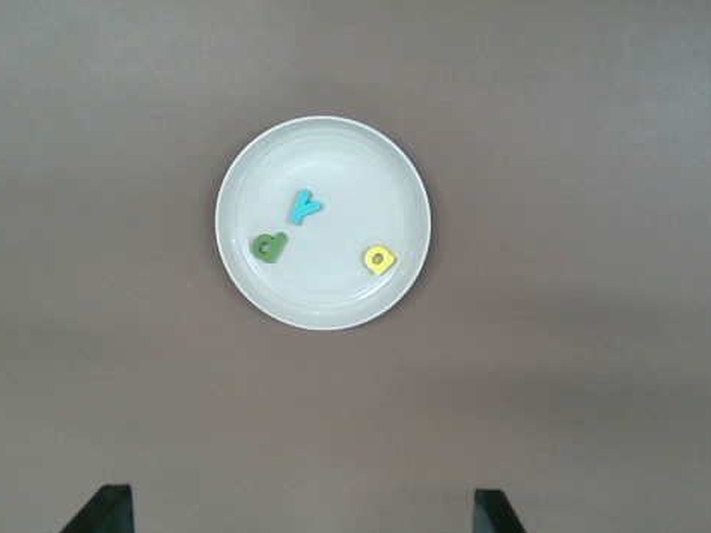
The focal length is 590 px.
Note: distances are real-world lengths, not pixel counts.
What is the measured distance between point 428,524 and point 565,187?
38.2 centimetres

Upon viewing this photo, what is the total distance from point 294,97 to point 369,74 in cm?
7.2

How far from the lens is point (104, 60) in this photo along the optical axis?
1.762 feet

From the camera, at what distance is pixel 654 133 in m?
0.539

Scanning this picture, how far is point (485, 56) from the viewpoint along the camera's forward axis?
530 mm

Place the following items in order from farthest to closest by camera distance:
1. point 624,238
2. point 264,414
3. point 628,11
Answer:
point 264,414 > point 624,238 > point 628,11

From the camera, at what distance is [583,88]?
0.533 meters

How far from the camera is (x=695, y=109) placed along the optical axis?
53.4 centimetres

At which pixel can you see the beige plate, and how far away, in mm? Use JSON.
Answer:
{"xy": [321, 154], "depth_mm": 544}

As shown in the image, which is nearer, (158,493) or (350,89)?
(350,89)

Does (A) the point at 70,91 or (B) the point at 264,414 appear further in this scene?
(B) the point at 264,414

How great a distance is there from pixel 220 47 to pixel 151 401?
0.361 m

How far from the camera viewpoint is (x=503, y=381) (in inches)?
23.23

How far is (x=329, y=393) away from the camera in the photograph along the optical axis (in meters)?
0.598

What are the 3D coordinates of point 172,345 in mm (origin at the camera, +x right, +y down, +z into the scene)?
(-188, 81, 593)

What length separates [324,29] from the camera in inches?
20.79

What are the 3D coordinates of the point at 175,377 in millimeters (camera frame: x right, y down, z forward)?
(-188, 115, 599)

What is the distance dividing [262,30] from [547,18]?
25.3 cm
